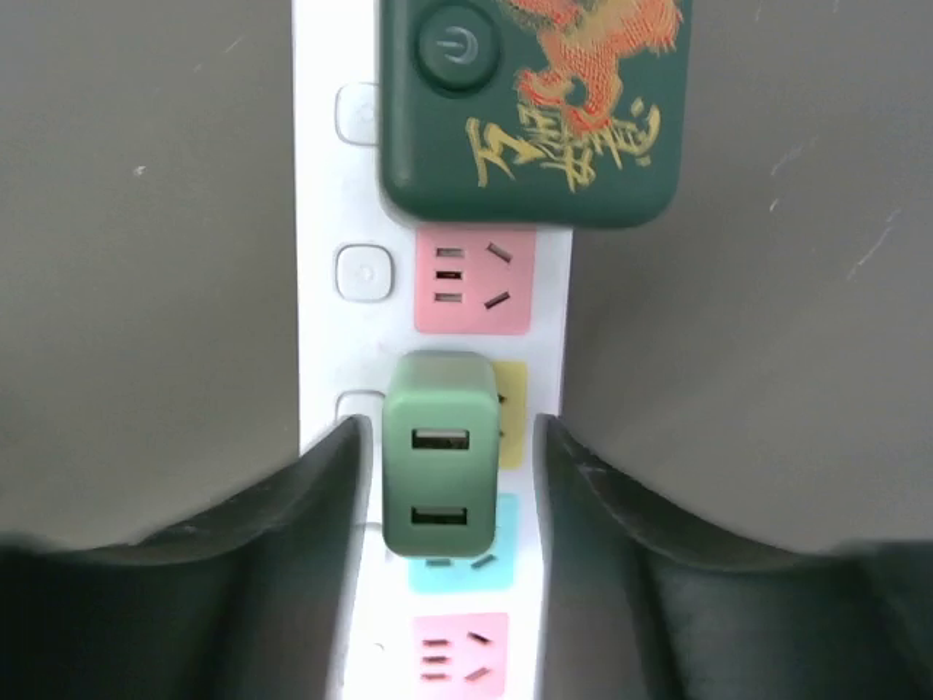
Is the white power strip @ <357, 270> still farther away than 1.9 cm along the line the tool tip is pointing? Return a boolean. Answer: True
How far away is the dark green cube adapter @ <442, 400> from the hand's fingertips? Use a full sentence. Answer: The Euclidean distance from the gripper fingertips to the dark green cube adapter @ <442, 400> is 1.3 in.
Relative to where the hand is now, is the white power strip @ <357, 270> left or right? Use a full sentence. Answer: Aligning the TCP with the white power strip @ <357, 270> requires a shift to the left.
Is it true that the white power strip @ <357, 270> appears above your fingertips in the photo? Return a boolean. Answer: True.
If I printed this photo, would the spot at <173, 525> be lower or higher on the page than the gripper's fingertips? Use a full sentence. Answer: In the photo, the spot at <173, 525> appears lower than the gripper's fingertips.
